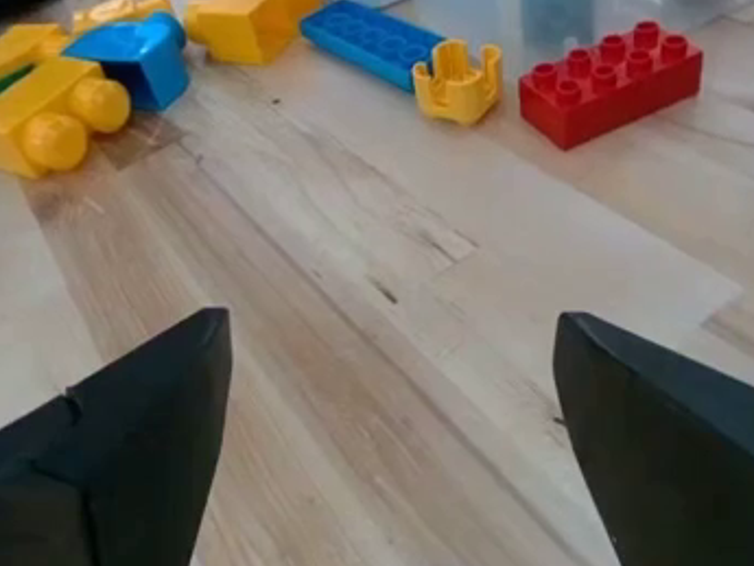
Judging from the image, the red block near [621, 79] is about 7 cm long.
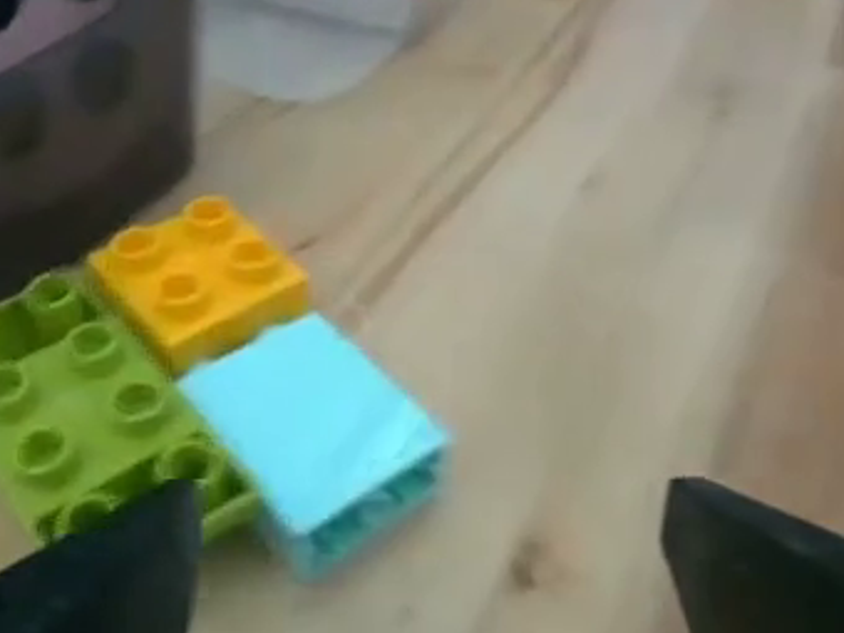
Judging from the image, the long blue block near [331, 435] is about 4 cm long.
